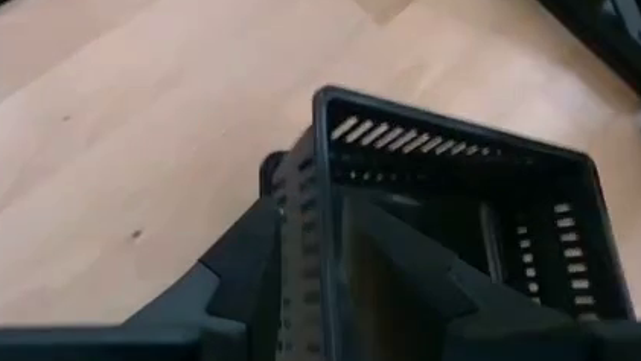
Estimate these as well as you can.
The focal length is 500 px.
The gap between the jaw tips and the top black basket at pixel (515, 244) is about 18.7cm.
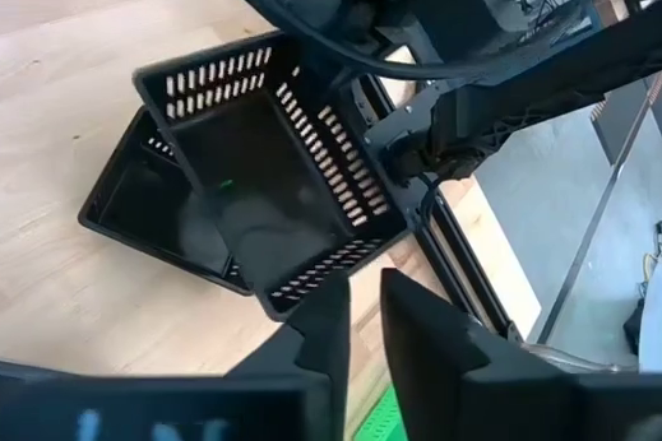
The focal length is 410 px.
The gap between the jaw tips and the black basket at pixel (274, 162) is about 23.0cm.
